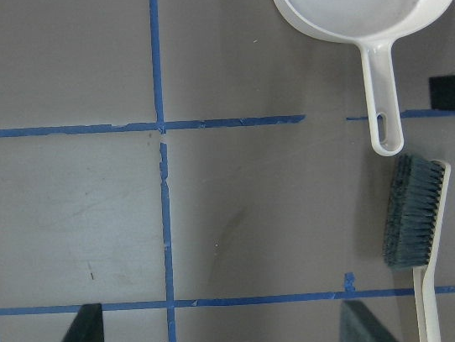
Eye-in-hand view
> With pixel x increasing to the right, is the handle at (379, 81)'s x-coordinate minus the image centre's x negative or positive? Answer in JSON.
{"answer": "positive"}
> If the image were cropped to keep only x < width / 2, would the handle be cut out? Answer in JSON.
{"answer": "yes"}
